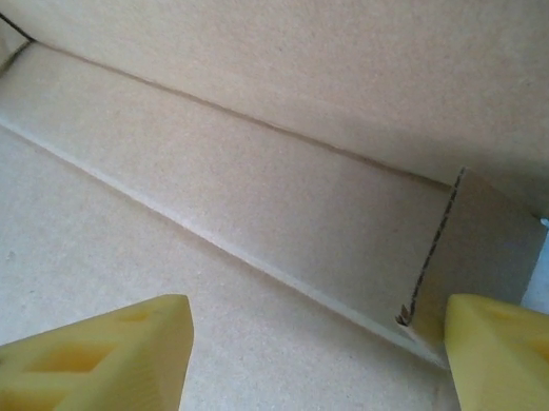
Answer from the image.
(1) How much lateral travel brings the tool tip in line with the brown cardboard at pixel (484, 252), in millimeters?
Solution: 42 mm to the right
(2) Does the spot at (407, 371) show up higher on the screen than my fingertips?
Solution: no
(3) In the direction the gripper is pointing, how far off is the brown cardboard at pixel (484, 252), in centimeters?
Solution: 1.4 cm
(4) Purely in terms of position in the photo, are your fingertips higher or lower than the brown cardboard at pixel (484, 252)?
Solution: lower
